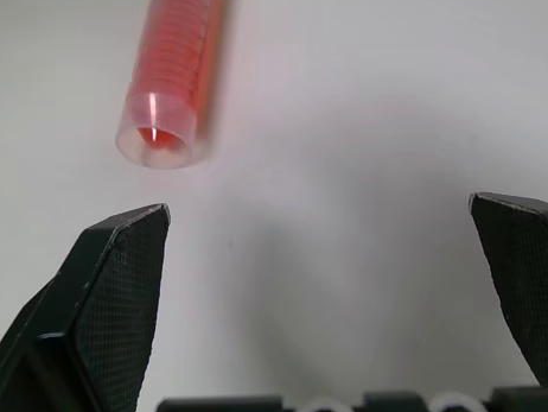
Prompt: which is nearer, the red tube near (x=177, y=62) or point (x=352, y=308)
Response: Point (x=352, y=308).

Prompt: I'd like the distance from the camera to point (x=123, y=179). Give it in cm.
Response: 17.1 cm.

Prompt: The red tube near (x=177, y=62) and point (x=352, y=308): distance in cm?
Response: 10.8 cm.

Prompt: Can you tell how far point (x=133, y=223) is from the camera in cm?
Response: 8.2 cm.

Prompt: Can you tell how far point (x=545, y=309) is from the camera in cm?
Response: 7.5 cm.

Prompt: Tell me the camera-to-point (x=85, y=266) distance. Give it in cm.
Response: 6.8 cm.

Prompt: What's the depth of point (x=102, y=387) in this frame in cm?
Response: 6.6 cm.

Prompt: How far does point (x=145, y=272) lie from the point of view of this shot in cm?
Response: 8.6 cm.

